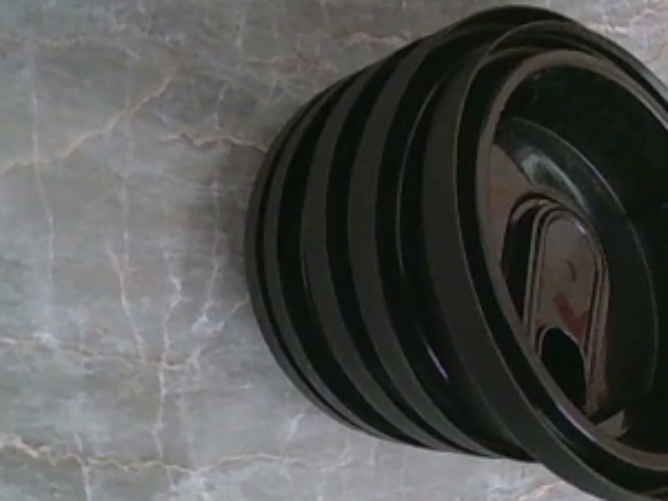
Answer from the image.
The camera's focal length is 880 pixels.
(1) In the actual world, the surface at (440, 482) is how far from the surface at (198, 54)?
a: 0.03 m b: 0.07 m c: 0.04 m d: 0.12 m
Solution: d: 0.12 m
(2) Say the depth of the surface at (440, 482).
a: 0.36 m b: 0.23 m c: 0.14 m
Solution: b: 0.23 m
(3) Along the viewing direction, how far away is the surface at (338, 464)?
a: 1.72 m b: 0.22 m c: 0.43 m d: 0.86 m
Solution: b: 0.22 m
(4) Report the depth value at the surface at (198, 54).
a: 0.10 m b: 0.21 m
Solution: b: 0.21 m
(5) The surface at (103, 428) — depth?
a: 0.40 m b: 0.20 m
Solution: b: 0.20 m
